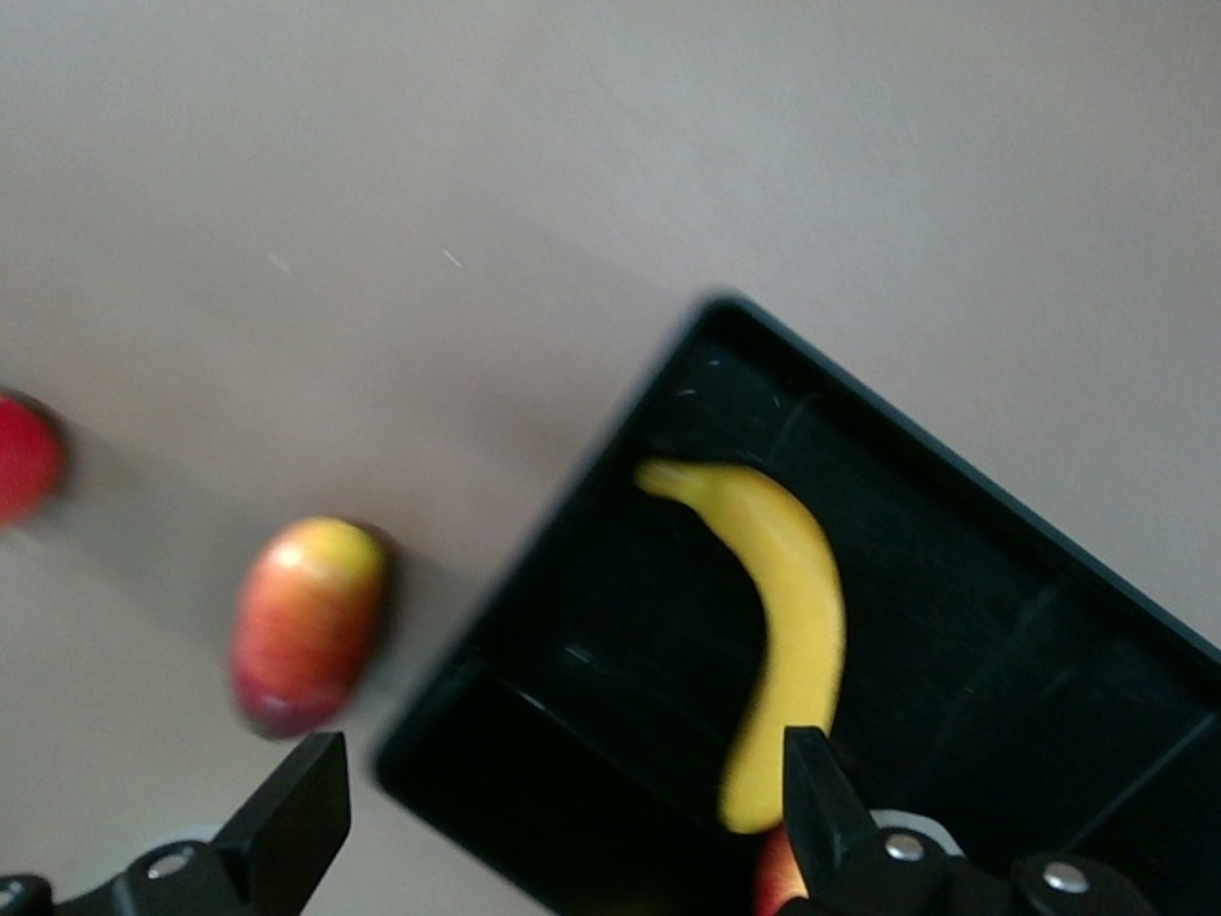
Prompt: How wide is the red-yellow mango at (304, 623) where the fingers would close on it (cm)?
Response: ~7.0cm

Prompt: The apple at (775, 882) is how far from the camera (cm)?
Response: ~34.6cm

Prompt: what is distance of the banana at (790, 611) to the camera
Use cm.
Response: ~32.7cm

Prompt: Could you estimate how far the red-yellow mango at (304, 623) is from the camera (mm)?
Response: ~347mm

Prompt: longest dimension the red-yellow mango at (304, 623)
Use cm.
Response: ~11.2cm

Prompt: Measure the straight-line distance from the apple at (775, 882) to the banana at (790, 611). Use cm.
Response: ~13.3cm

